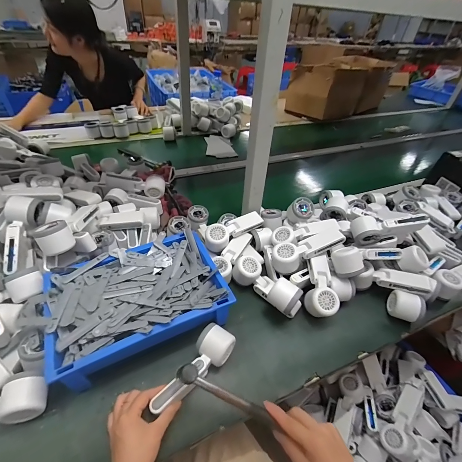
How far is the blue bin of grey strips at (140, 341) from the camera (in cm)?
50.2
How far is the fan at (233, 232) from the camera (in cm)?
65.1
